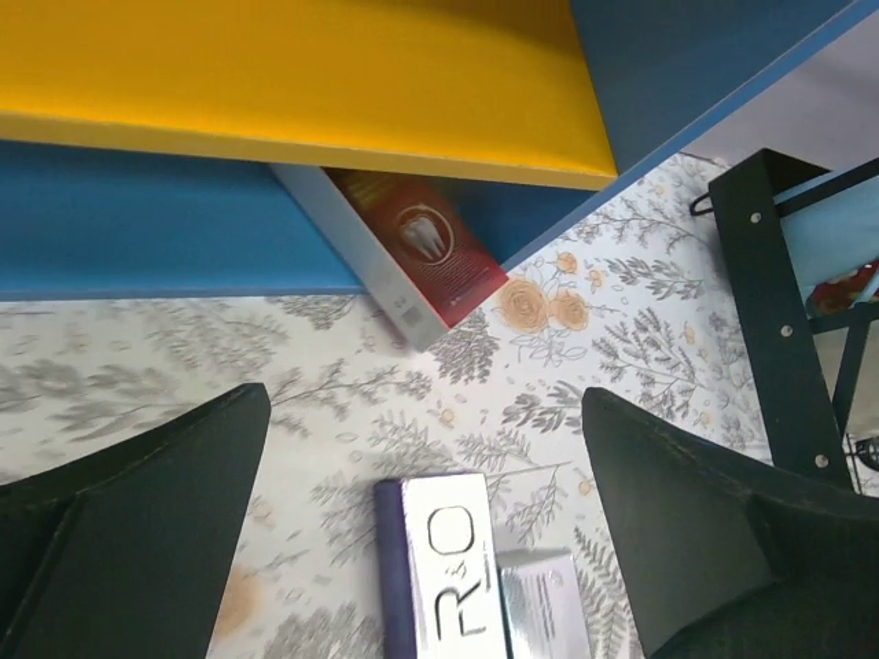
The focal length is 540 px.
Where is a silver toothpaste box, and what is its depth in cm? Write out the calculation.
Position in the image: (441, 593)
Opposite edges: (380, 573), (495, 565)
Size in pixels = sqrt((495 - 380)**2 + (573 - 565)**2) = 115 px
Physical size ~ 5.9 cm
Distance = focal length * physical size / size in pixels = 540 * 5.9 / 115 = 27.7 cm
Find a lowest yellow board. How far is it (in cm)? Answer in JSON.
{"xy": [447, 88], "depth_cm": 20.5}
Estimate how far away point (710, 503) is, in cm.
8.3
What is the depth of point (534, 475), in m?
0.338
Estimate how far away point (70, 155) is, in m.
0.268
